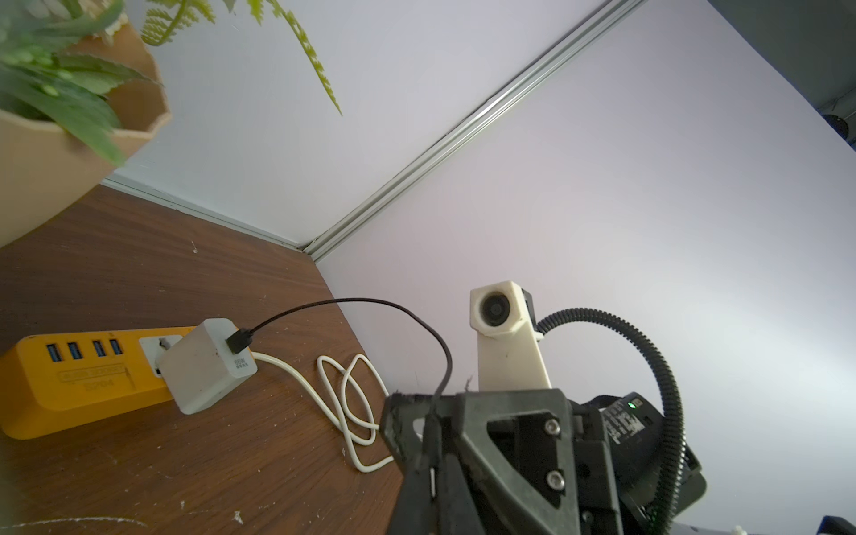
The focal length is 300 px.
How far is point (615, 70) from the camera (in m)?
0.591
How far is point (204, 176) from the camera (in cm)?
41.5
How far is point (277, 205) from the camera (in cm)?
54.1
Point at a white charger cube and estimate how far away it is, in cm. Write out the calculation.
Pixel: (200, 368)
Edge pixels: (184, 336), (227, 393)
Apparent size = √((227 − 184)² + (393 − 336)²) = 71 px
Real size ≈ 5.2 cm
Depth = focal length × real size ÷ apparent size = 300 × 5.2 ÷ 71 = 22.0 cm
